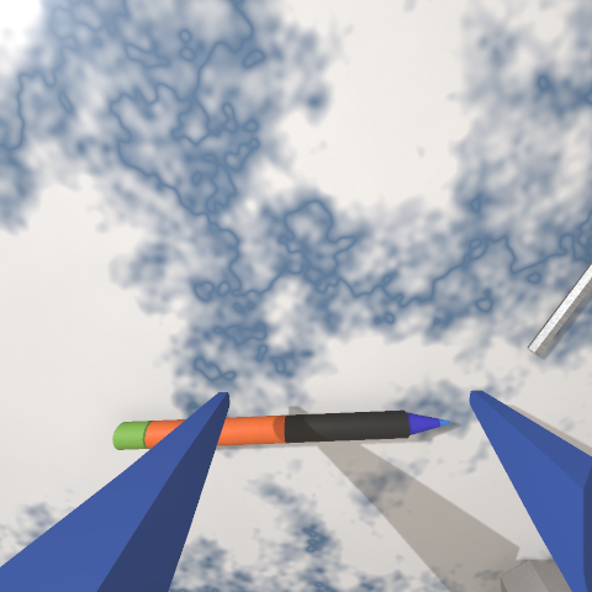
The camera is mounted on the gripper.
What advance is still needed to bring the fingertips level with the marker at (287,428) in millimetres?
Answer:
7 mm.
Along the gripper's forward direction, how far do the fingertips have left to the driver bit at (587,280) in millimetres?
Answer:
16 mm.
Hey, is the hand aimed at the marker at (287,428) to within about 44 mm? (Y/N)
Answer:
Y.
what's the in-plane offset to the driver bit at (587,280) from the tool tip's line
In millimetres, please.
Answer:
92 mm right and 40 mm up.
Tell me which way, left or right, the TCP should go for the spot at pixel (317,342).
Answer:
Left.
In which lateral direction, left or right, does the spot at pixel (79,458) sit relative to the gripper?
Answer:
Left.
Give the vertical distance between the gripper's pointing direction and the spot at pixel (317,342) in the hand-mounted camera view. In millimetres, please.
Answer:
13 mm up.
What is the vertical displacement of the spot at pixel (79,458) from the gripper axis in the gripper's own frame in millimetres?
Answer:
46 mm down.
